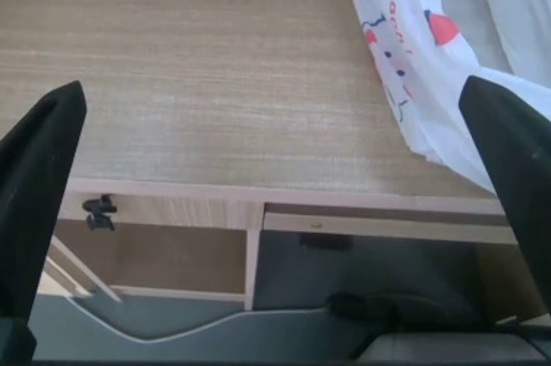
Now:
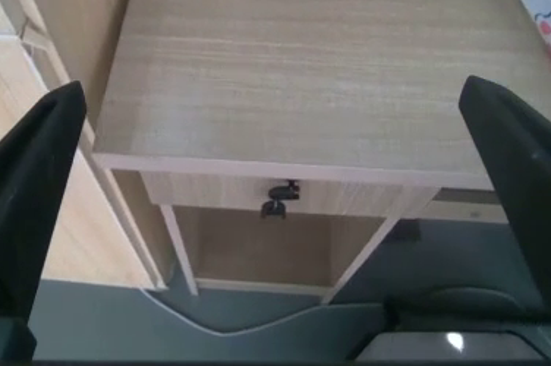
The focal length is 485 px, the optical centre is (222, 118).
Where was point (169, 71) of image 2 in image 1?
out of view
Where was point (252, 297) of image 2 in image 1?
[177, 304]
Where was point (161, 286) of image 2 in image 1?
[84, 293]
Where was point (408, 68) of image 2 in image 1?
[228, 79]
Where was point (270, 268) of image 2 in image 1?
[188, 275]
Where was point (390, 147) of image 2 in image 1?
[189, 160]
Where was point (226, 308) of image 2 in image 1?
[150, 314]
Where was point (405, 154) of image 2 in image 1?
[202, 167]
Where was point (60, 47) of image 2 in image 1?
out of view
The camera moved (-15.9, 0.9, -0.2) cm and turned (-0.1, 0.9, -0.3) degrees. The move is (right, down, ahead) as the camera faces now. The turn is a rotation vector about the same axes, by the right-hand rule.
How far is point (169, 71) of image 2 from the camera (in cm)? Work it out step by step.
Same point in image 1: out of view, so can't triangulate
Depth by eye ≈ 40.7 cm
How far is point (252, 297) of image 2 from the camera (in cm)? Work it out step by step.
Same point in image 1: (177, 304)
Lens distortion: small
With the camera's turn undone = (177, 304) rotated by (0.1, -0.9, 0.3) degrees = (168, 303)
Disparity in x = 168 - 252 = -84 px
Pixels from centre = 168 - 222 = -54 px
Depth = (focal length · move right - pixels from centre · move ahead) / disparity = (485 · (-15.9) - (-54) · (-0.2)) / (-84) = (-7711.5 - 10.8) / (-84) = -7722.3 / (-84) = 91.9 cm
